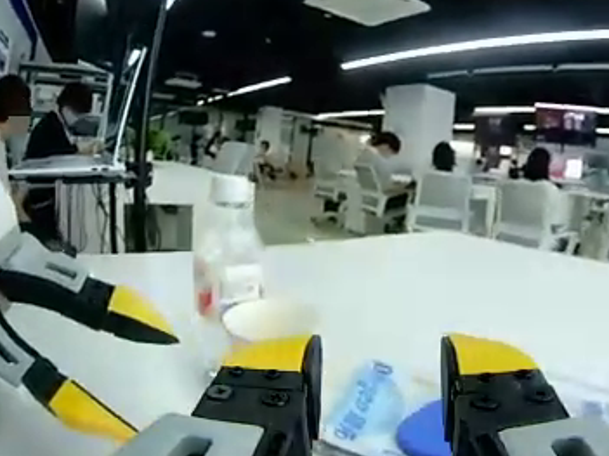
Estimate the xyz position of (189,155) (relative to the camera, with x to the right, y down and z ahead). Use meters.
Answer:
(-1.693, -1.000, 5.133)

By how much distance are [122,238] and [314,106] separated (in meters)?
4.16

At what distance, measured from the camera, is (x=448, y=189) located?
2945 mm

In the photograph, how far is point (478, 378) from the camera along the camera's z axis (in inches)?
3.15

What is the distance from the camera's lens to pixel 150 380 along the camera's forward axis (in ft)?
0.96

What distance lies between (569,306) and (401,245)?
463 mm

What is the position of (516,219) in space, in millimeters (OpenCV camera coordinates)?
(1521, -27, 2366)

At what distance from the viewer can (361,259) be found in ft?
2.40

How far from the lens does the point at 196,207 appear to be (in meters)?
1.98

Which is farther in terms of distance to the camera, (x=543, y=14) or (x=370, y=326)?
(x=543, y=14)

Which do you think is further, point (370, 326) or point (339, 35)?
point (339, 35)

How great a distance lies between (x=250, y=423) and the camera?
0.07m

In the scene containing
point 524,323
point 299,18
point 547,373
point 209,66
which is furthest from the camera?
point 209,66

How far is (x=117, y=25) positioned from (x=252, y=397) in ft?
4.00

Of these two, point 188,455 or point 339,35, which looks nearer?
point 188,455

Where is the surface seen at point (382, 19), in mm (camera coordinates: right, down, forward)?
(779, -2225, 3440)

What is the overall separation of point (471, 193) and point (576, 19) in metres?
2.34

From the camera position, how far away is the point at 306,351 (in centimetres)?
10.5

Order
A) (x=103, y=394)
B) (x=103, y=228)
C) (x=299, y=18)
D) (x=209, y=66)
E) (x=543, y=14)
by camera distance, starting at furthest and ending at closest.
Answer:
(x=209, y=66) → (x=299, y=18) → (x=543, y=14) → (x=103, y=228) → (x=103, y=394)

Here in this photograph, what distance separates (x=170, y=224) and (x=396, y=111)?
3.60 metres

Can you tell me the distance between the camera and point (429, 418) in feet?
0.77

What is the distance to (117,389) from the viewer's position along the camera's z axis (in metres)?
0.27
